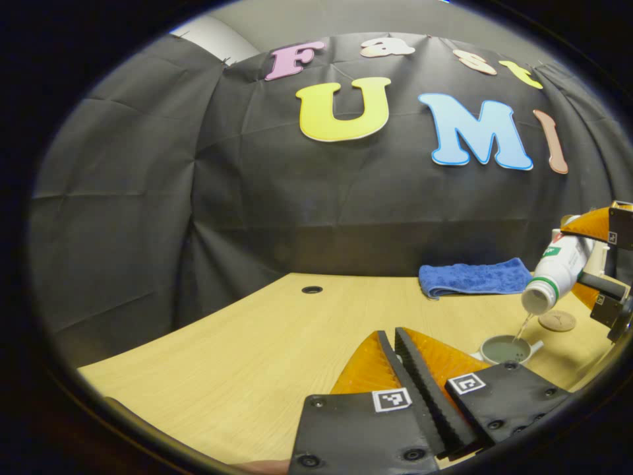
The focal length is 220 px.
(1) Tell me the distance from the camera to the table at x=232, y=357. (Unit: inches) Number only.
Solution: 9.3
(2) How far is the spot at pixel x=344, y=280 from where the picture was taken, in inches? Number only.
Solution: 25.4
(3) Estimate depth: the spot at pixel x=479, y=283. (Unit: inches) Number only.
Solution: 15.7
